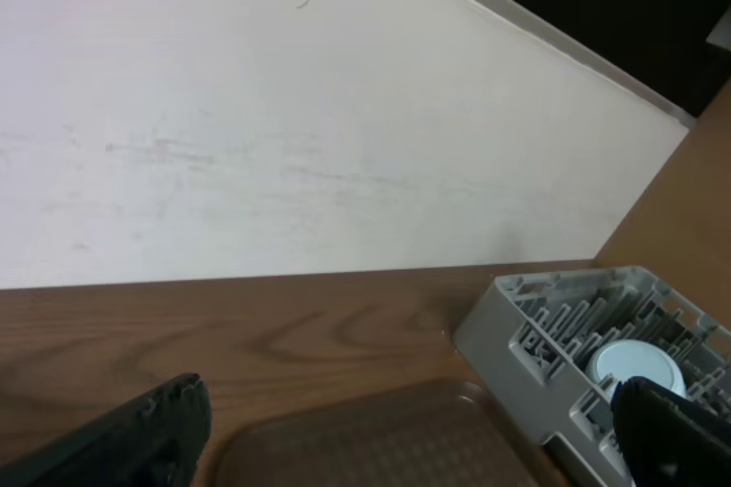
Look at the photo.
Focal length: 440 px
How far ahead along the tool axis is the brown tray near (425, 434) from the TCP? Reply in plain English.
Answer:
To be level with the brown tray near (425, 434), the gripper must still advance 23.2 centimetres.
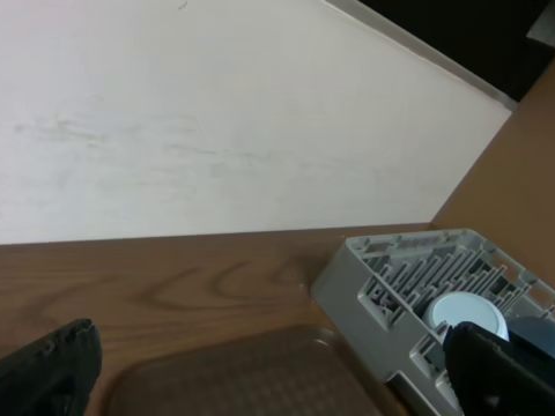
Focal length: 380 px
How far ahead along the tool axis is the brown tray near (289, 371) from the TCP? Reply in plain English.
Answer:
To be level with the brown tray near (289, 371), the gripper must still advance 23.4 centimetres.
